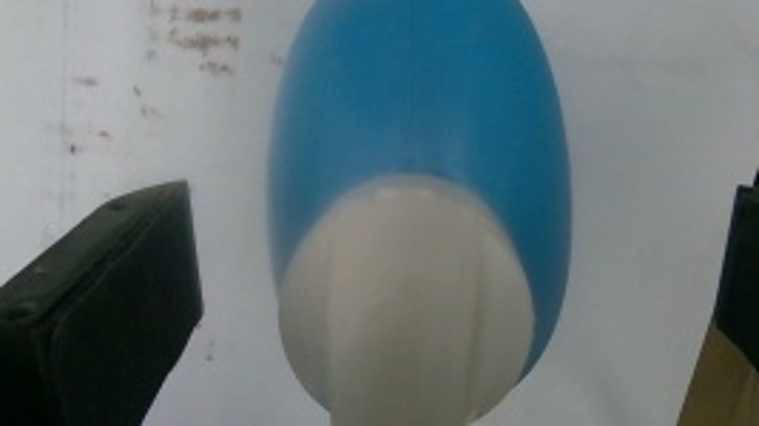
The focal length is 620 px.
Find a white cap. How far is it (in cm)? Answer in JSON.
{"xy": [405, 319], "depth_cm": 6.5}
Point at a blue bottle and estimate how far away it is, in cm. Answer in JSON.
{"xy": [422, 177], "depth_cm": 8.1}
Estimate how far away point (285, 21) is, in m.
0.254
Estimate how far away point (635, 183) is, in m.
0.259
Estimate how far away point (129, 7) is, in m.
0.257
